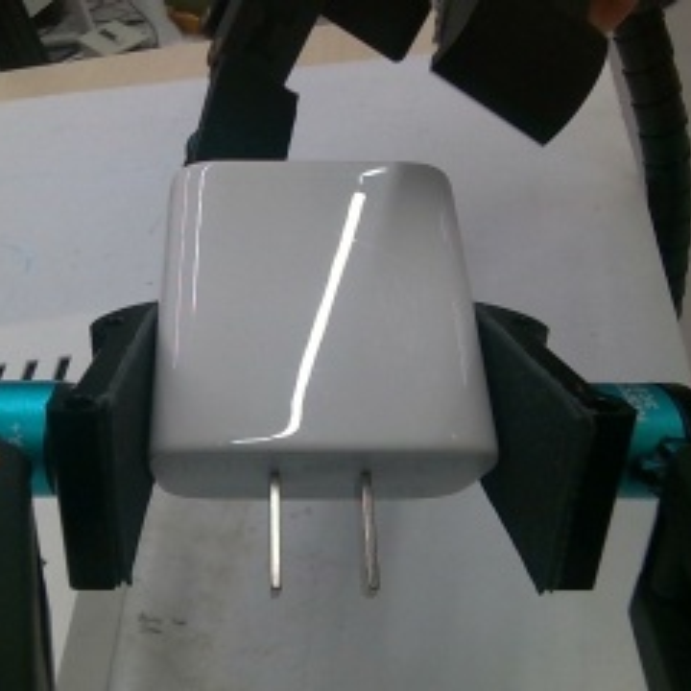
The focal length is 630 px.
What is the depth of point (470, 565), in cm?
18.5
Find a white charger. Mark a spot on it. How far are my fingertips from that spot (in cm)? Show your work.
Where the fingertips would meet: pixel (310, 386), depth: about 11.4 cm
White charger: pixel (321, 395), depth: about 7.5 cm
Ahead = object depth - fingertip depth = 7.5 - 11.4 = -3.9 cm
Right of the fingertips: about -0.2 cm
Down from the fingertips: about -0.1 cm
Distance = sqrt(ahead^2 + right^2 + down^2) = sqrt((-3.9)^2 + (-0.2)^2 + (-0.1)^2) = 3.9 cm
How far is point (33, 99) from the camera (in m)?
0.514
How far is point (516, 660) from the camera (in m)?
0.166
